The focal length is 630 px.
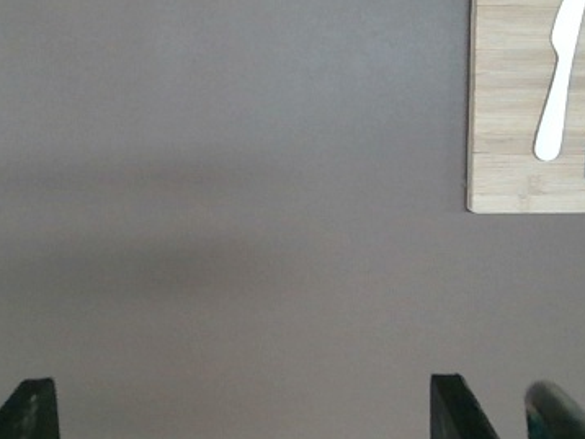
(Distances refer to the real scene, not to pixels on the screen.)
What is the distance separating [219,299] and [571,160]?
347 mm

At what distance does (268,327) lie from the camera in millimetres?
610

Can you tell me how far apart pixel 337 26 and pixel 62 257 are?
0.330 metres

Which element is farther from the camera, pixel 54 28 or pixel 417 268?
pixel 417 268

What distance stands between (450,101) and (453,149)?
0.143 feet

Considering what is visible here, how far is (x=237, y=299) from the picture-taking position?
60.4 cm

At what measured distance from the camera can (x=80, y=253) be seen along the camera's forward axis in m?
0.591

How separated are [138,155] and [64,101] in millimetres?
82

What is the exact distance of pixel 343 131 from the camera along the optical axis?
1.886 feet

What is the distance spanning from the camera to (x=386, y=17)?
1.822 ft

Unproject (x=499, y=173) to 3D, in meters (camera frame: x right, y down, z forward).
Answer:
(0.188, -0.042, 0.576)

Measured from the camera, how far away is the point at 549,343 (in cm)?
62.0

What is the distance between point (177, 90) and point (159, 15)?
0.226ft

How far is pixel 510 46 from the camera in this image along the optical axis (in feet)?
1.809

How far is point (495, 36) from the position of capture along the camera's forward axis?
0.549 metres

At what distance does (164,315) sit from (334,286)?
162 millimetres

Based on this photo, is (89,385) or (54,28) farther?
(89,385)

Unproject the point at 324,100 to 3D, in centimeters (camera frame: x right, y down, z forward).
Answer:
(2.9, -10.9, 56.9)

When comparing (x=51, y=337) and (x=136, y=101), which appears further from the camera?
(x=51, y=337)

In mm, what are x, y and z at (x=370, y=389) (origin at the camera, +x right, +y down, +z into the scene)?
(74, 161, 625)

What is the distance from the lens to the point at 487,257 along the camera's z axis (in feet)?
1.974
